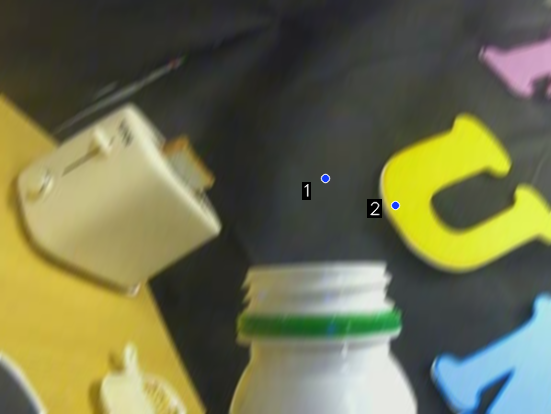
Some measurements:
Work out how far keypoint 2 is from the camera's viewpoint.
27.9 inches
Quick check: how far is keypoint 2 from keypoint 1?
4.8 inches
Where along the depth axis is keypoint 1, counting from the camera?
29.5 inches
